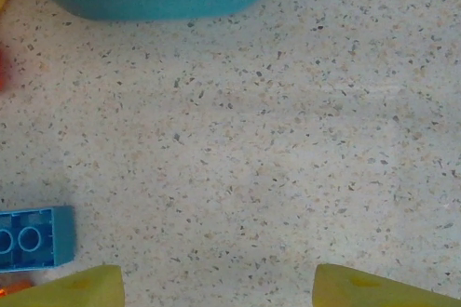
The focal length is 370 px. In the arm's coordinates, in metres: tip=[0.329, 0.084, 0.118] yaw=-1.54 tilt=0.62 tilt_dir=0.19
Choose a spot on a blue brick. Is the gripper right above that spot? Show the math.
Blue brick: pixel (25, 239)
Where the gripper would land: (239, 240)
Error right in the image ≈ -0.113 m
Error up in the image ≈ 0.002 m
Image right, in the arm's axes = (cos(yaw), sin(yaw)) = (cos(-1.54), sin(-1.54)) = (0.031, -1.000)
Image up, in the arm's axes = (-sin(yaw), cos(yaw)) = (1.000, 0.031)
Move = error right × image right + error up × image up = -0.113 × (0.031, -1.000) + 0.002 × (1.000, 0.031) = (-0.002, 0.113) m
Target = tip + move = (0.329, 0.084) + (-0.002, 0.113) = (0.327, 0.197) m
Length of the move = √((-0.002)² + 0.113²) = 0.113 m
Lined up (within 0.02 m)? 0.113 ≥ 0.02, so no
